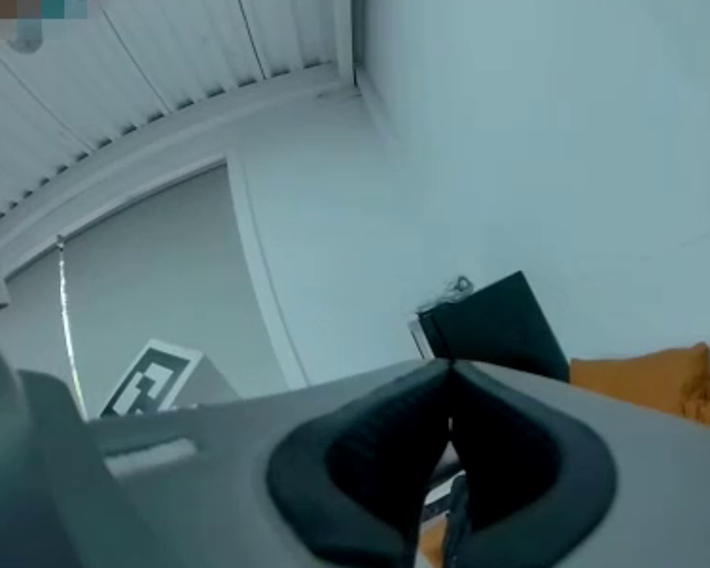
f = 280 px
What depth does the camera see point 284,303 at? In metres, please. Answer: Around 1.6 m
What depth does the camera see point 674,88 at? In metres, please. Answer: Around 0.2 m
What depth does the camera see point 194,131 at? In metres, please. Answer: Around 1.8 m
